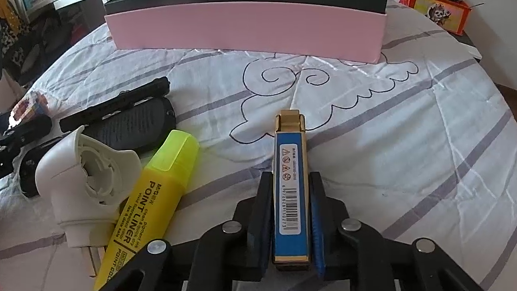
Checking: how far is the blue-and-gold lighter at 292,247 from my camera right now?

81 mm

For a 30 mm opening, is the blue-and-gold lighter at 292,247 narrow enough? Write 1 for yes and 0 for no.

1

